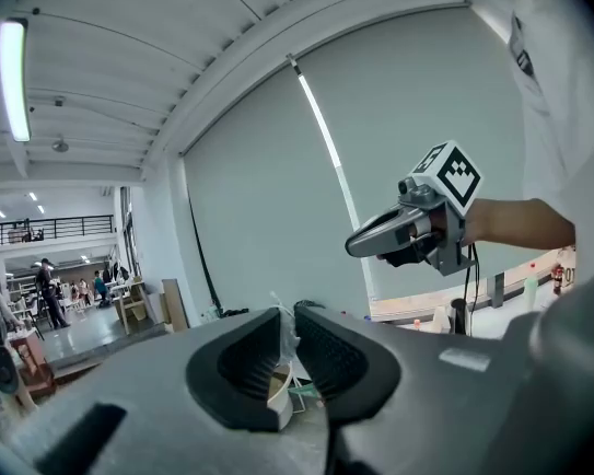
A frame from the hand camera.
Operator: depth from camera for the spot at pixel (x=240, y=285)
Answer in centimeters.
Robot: I'd say 155.6 centimeters.
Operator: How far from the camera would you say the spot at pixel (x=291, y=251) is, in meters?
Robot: I'd estimate 1.225 meters.
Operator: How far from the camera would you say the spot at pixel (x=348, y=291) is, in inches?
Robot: Around 41.7 inches.
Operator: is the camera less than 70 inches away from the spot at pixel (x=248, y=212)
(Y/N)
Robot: Y
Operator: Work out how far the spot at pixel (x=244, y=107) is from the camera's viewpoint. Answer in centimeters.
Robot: Maybe 124.1 centimeters.
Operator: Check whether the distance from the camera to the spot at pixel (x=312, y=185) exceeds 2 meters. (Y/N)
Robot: N
